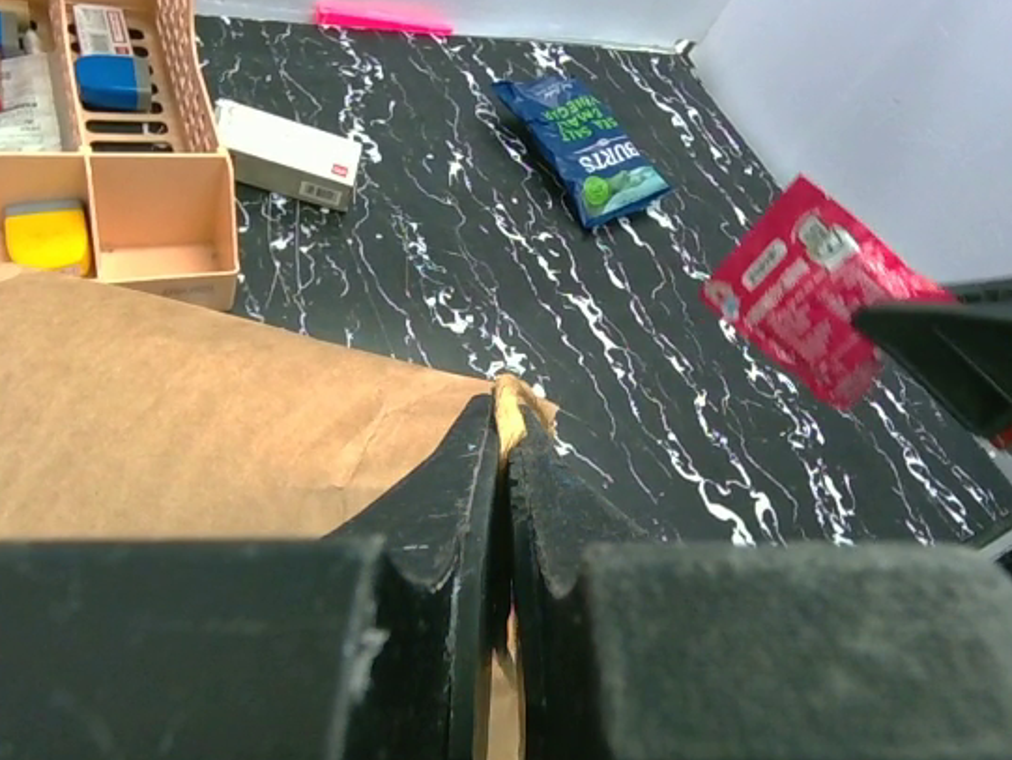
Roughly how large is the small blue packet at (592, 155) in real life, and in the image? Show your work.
Physical span: about 17.5 cm
Opposite edges: (542, 78), (630, 213)
Span in pixels = sqrt((630 - 542)^2 + (213 - 78)^2) = 161 px
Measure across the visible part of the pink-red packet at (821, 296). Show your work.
Physical span: about 8.1 cm
Opposite edges: (772, 356), (873, 236)
Span in pixels = sqrt((873 - 772)^2 + (356 - 236)^2) = 157 px
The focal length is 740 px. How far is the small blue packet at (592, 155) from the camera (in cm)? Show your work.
Distance from the camera = focal length * physical span / span in pixels = 740 * 17.5 / 161 = 80.4 cm
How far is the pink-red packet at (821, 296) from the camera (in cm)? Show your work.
Distance from the camera = focal length * physical span / span in pixels = 740 * 8.1 / 157 = 38.2 cm
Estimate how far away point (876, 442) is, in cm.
70.5
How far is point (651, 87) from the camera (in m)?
0.948
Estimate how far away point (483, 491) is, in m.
0.098
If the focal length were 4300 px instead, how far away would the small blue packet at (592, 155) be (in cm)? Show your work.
Distance from the camera = focal length * physical span / span in pixels = 4300 * 17.5 / 161 = 467.4 cm
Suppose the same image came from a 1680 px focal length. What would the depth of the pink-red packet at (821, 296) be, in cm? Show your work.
Distance from the camera = focal length * physical span / span in pixels = 1680 * 8.1 / 157 = 86.7 cm
